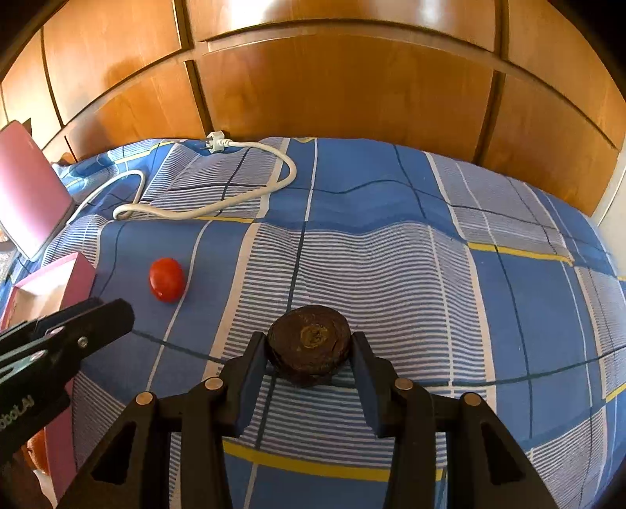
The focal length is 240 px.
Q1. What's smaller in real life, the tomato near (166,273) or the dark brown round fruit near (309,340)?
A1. the tomato

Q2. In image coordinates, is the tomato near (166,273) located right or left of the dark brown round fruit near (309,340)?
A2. left

